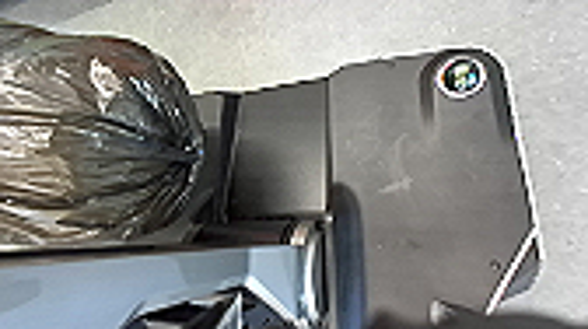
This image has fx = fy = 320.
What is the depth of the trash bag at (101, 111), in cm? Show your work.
Physical size ≈ 19.5 cm
Edges: (101, 36), (101, 236)
Size in pixels = 236 - 36 = 200 px
Depth = focal length * physical size / size in pixels = 320 * 19.5 / 200 = 31.2 cm
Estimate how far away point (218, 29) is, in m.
0.898
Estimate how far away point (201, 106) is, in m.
0.562
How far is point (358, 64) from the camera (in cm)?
45.8
